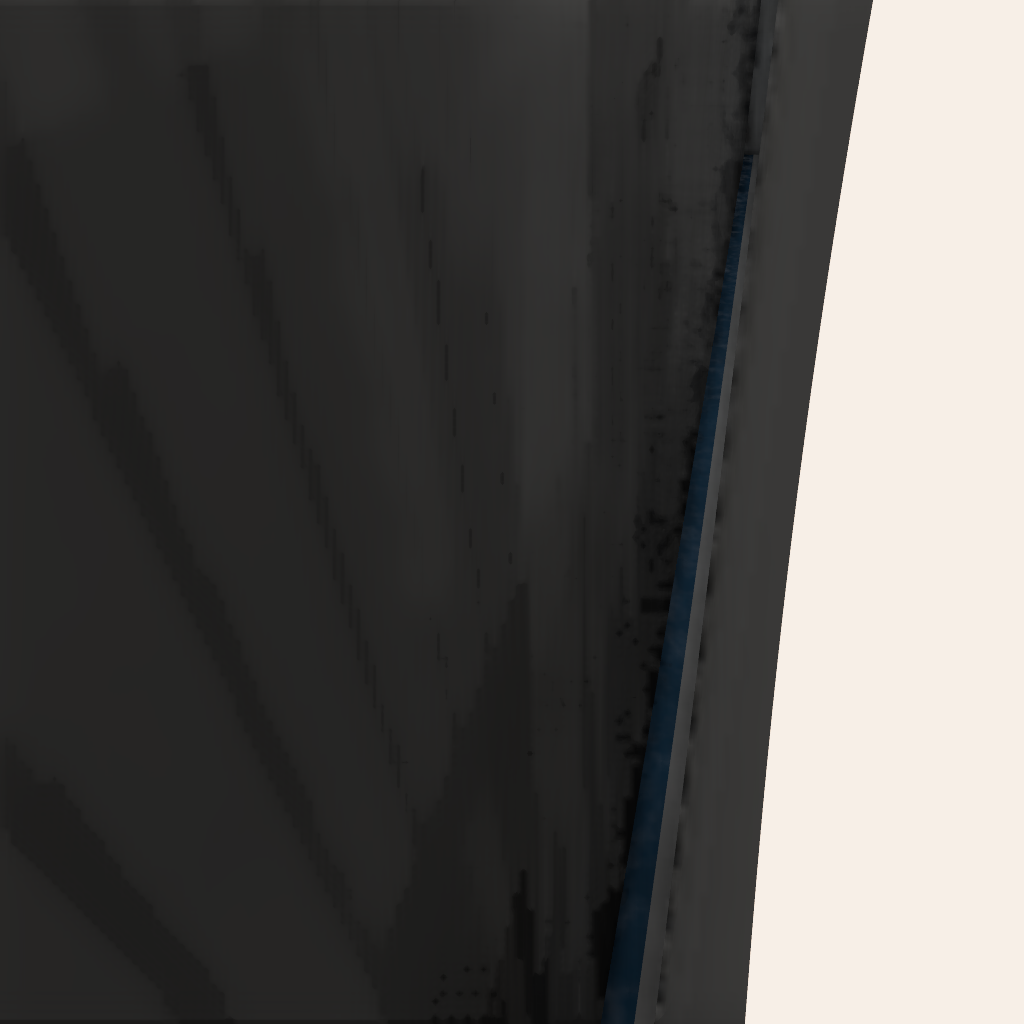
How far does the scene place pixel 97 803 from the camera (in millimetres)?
111

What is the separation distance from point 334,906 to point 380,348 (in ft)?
0.443

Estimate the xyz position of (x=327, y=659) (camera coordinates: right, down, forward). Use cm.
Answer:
(-4.1, 3.2, 17.5)

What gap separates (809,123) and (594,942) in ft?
3.472

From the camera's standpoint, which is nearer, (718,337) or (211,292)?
(211,292)

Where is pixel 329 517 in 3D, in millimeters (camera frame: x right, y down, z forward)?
(-38, 1, 168)

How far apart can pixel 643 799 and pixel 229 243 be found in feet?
5.048

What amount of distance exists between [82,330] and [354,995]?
0.192 metres

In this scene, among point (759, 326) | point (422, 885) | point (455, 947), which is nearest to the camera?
point (759, 326)

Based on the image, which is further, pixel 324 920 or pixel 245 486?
pixel 324 920

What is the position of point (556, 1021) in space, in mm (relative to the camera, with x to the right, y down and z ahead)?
(37, 427, 669)

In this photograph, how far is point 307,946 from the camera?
0.599 ft

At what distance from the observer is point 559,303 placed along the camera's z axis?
14.08 inches

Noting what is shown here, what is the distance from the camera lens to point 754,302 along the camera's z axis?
0.364 ft

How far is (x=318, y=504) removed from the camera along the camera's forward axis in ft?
0.535

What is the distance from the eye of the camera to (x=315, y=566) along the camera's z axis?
0.165m

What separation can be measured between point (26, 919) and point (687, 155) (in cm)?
96.4

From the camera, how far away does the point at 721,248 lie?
2.491 m

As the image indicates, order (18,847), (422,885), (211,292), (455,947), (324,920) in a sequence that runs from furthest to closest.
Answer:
(455,947) > (422,885) > (324,920) > (211,292) > (18,847)

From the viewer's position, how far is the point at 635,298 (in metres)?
0.612

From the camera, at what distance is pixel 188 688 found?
12.8cm

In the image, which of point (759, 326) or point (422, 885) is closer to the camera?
point (759, 326)

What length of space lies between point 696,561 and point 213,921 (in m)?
1.921
